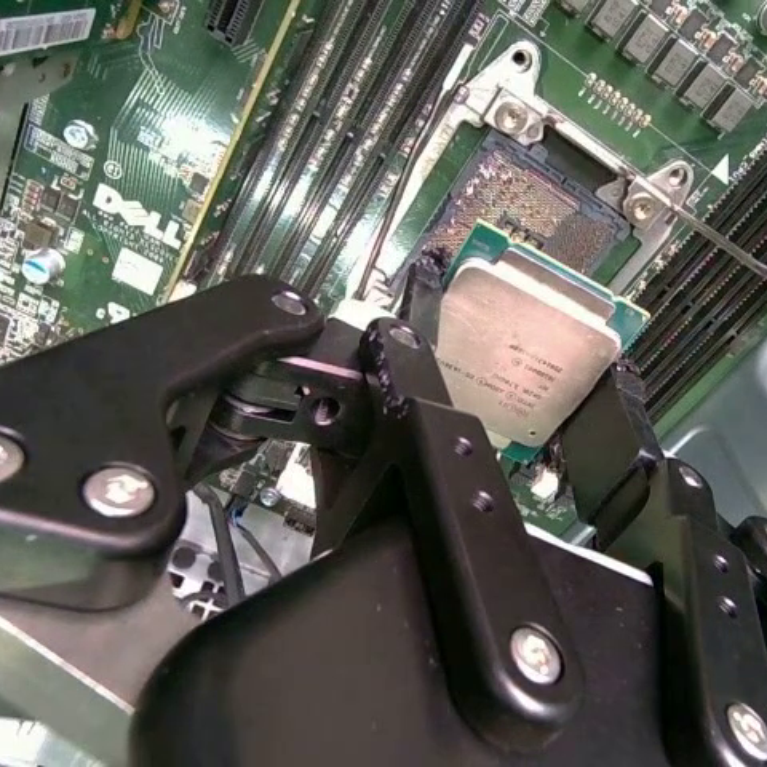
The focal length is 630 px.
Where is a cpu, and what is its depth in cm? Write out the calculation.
Position in the image: (528, 344)
Endpoints: (442, 297), (594, 387)
Size in the image = sqrt((594 - 442)^2 + (387 - 297)^2) = 177 px
Physical size ≈ 4.2 cm
Depth = focal length * physical size / size in the image = 630 * 4.2 / 177 = 14.9 cm
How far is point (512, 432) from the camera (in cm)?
15.9
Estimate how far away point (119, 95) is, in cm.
17.0
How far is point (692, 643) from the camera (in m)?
0.077
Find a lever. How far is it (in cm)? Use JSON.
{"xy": [745, 261], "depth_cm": 18.9}
